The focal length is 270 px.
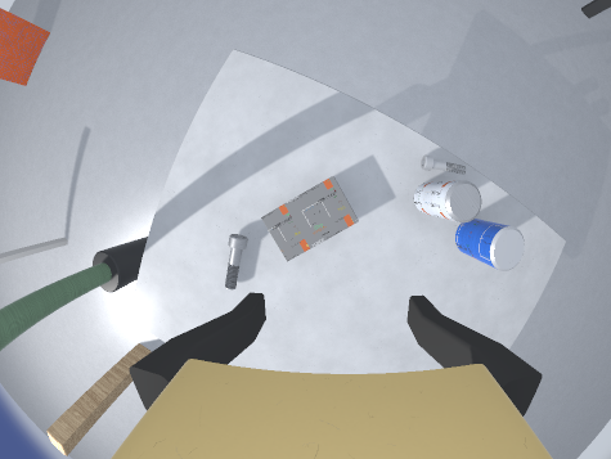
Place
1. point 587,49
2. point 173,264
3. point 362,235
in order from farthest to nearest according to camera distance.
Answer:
point 587,49
point 173,264
point 362,235

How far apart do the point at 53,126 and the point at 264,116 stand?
6.020ft

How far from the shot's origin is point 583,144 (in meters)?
0.949

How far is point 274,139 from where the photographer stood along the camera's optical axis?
0.429 meters

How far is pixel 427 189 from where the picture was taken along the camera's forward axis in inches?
14.41

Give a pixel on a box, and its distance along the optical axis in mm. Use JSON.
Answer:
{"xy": [310, 219], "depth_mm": 404}

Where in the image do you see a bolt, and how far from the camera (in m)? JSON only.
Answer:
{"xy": [234, 259], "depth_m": 0.436}

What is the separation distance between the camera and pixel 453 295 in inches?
17.45

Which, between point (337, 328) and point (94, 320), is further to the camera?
point (94, 320)

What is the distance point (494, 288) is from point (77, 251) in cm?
194.1

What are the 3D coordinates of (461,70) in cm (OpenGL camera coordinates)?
(70.6, 75.5, -98.2)

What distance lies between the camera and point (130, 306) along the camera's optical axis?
4.194 feet

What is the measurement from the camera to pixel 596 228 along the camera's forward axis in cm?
100.8

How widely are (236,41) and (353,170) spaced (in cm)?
107.4

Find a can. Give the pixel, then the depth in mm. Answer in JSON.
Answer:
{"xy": [449, 199], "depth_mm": 293}

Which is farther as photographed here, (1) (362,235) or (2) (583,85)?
(2) (583,85)

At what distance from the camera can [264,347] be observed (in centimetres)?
48.4

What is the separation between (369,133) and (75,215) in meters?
1.694

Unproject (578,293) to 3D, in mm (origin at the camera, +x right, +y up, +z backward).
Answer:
(1703, -426, -1077)

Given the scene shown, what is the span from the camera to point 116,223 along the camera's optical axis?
1214 millimetres
